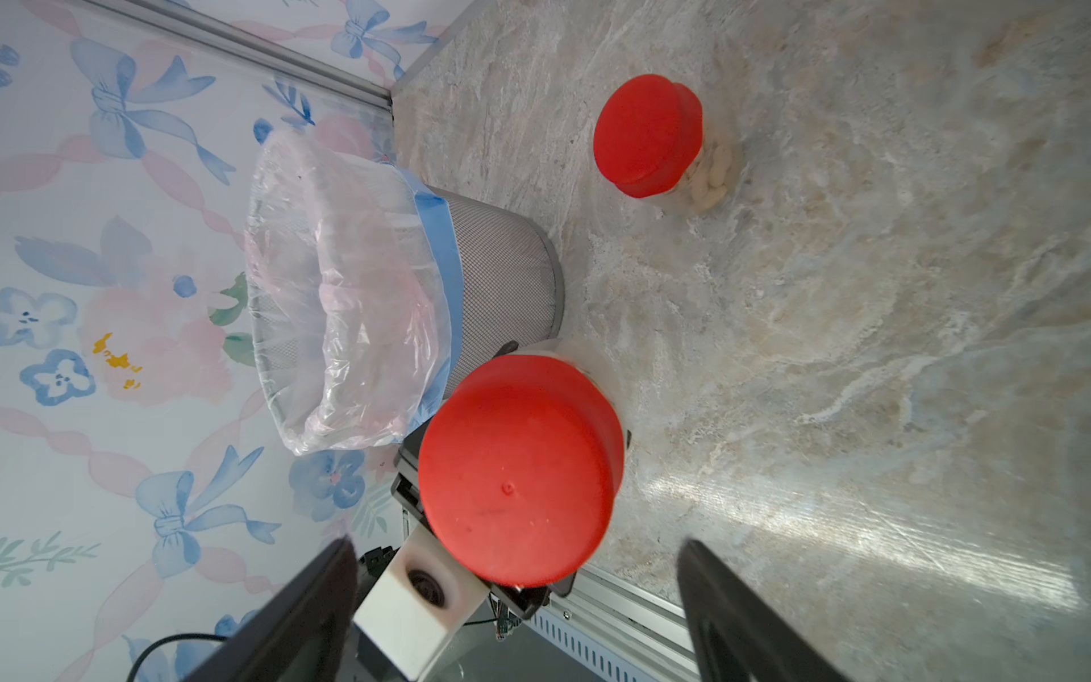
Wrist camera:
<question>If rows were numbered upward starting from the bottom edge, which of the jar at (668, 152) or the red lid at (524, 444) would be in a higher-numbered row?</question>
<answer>the jar</answer>
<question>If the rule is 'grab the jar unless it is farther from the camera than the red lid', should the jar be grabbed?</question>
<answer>no</answer>
